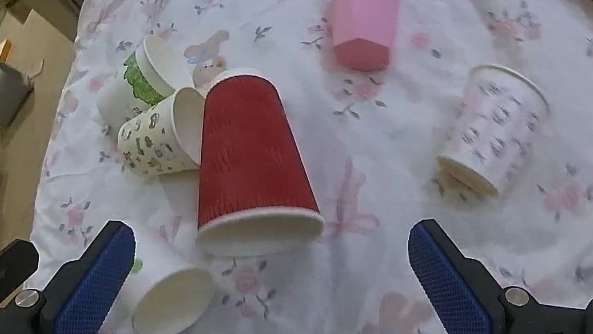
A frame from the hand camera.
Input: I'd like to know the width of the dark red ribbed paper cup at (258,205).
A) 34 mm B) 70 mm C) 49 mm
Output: B
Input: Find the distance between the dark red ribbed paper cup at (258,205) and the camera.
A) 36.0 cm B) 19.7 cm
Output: B
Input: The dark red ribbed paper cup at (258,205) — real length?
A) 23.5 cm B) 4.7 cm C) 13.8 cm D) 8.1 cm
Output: C
